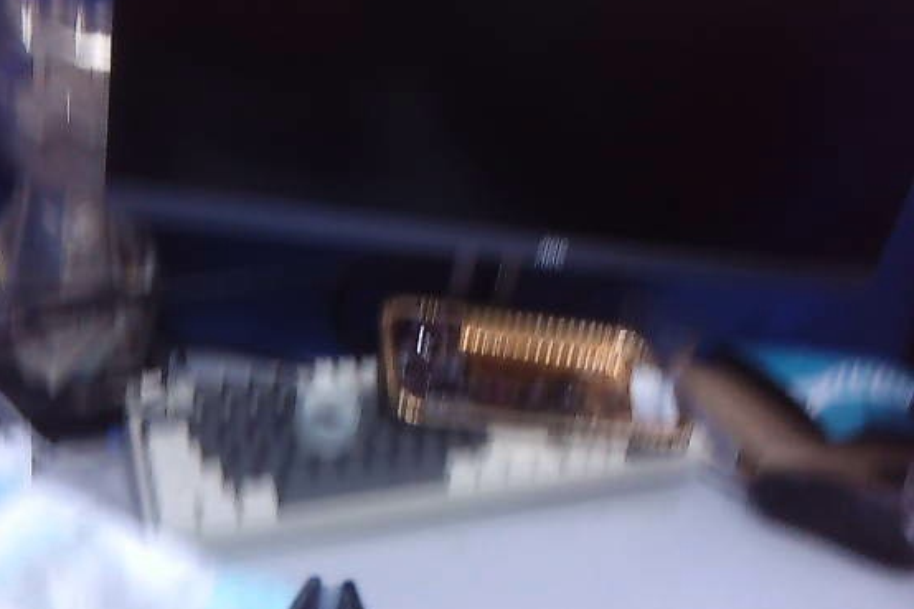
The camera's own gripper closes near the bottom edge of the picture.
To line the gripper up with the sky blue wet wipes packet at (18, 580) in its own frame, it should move 6.5 inches to the left and 7.8 inches down.
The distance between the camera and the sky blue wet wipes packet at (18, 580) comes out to 13.3 inches.
